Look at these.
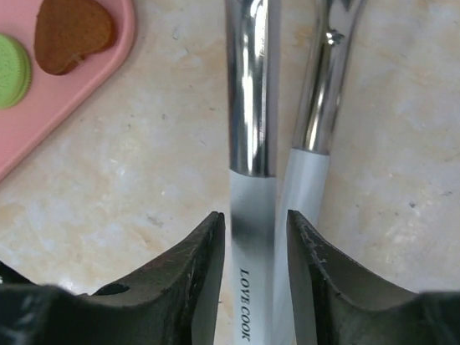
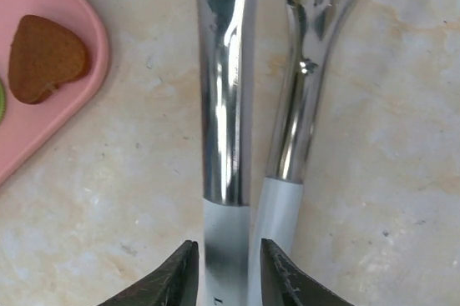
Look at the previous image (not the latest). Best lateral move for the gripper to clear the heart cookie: right.
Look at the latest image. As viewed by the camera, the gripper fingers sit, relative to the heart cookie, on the right.
